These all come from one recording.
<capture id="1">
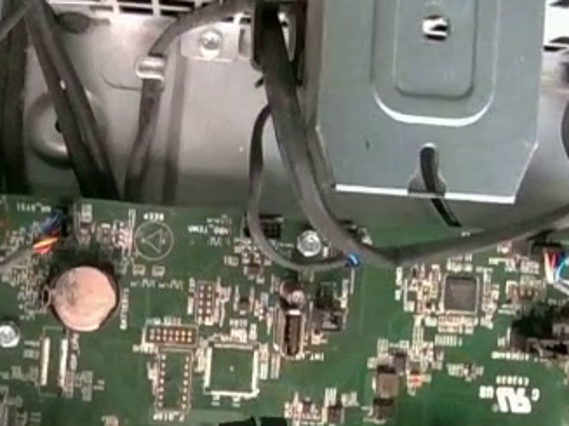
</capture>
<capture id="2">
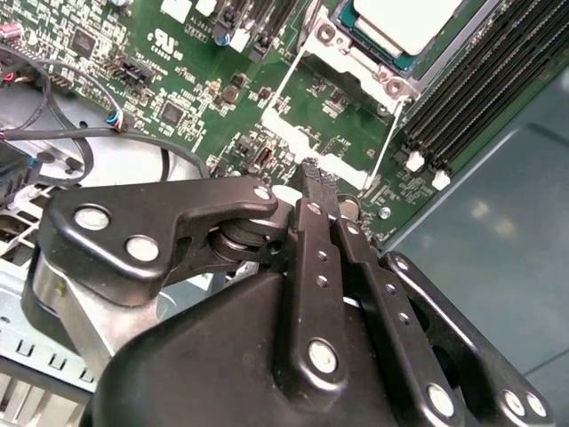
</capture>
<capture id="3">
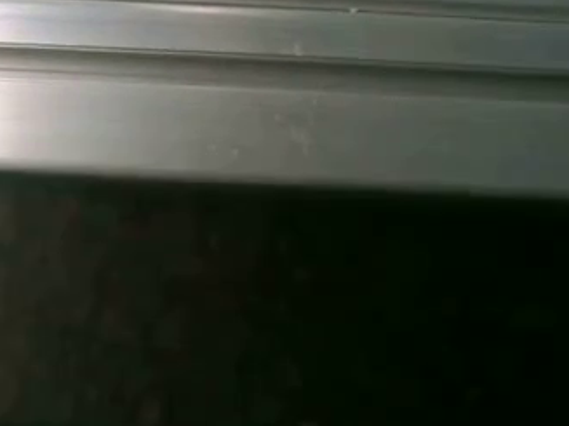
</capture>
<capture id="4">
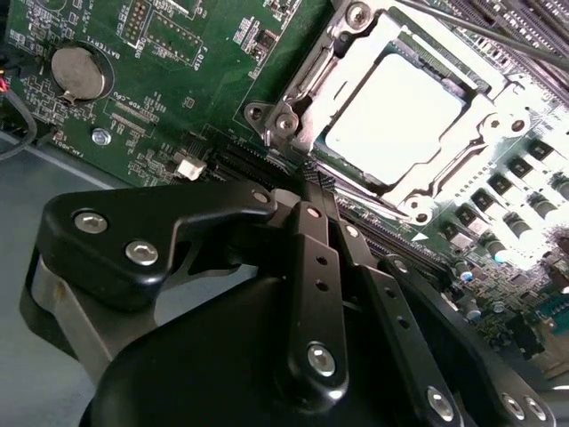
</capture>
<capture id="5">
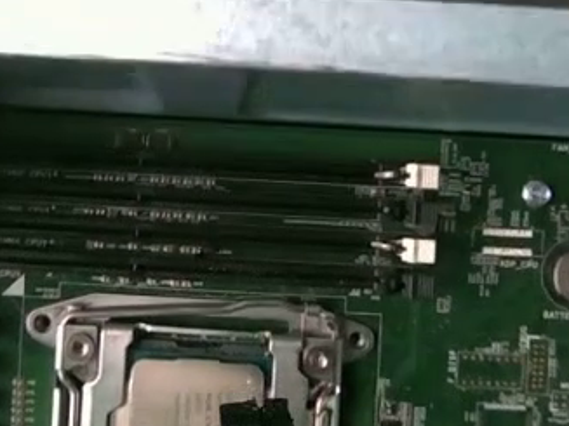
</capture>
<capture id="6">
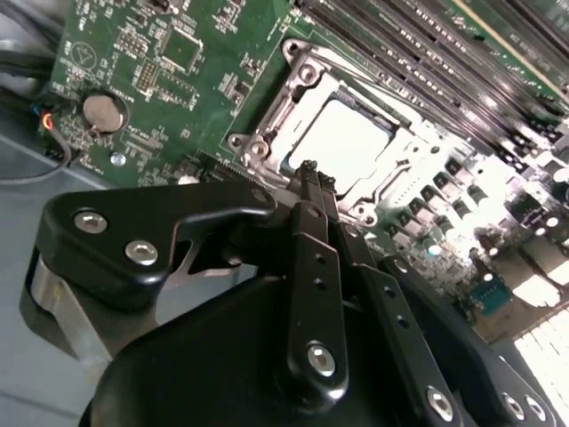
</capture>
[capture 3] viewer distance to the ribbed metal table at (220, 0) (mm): 193
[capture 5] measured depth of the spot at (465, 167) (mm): 214
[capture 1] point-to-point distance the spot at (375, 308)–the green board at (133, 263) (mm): 80
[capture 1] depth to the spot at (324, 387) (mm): 231
